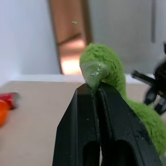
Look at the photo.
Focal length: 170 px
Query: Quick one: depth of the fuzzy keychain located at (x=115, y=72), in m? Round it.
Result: 0.10 m or so.
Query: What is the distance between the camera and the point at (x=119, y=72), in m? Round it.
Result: Close to 0.10 m.
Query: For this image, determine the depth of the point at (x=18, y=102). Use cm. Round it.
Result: About 57 cm from the camera.
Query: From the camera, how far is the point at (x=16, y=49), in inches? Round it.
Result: I'd say 33 in.
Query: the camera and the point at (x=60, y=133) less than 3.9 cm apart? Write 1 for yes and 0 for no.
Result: 0
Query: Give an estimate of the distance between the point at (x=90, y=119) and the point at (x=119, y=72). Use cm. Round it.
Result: That's roughly 4 cm.
